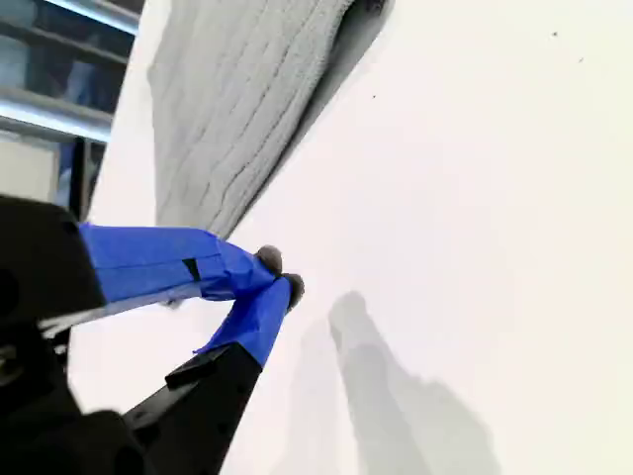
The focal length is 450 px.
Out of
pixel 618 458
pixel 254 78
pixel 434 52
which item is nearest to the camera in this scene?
pixel 618 458

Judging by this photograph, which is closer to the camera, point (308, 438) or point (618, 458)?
point (618, 458)

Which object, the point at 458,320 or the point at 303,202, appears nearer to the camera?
the point at 458,320

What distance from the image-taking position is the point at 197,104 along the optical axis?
0.292m

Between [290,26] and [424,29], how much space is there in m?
0.079

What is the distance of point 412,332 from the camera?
0.127 metres

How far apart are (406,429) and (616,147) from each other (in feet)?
0.289

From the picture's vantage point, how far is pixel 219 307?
0.230 metres

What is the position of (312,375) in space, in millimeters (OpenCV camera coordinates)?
(-3, 50, 161)

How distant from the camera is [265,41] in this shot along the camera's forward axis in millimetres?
219

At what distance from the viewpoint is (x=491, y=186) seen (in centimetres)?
11.5

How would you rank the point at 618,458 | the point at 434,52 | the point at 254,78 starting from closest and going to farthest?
the point at 618,458
the point at 434,52
the point at 254,78

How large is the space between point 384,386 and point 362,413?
13 mm

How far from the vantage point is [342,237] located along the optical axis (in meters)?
0.158

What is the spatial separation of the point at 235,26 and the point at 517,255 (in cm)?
21.2

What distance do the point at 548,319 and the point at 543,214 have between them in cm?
2.4

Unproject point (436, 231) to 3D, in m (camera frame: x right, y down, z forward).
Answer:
(0.033, -0.002, 0.126)

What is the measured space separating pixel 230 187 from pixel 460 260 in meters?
0.149

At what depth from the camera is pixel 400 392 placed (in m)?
0.129

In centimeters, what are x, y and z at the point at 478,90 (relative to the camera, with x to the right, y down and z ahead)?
(4.3, -4.0, 12.2)

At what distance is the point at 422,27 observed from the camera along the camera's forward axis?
5.55 inches

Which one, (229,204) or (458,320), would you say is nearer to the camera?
(458,320)

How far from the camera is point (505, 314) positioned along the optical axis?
4.22 inches
